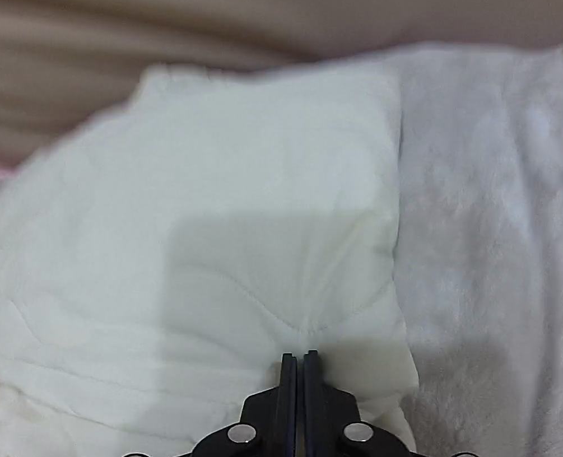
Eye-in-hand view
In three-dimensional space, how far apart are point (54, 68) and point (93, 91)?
~6.2 centimetres

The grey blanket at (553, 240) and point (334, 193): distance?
~11.3 centimetres

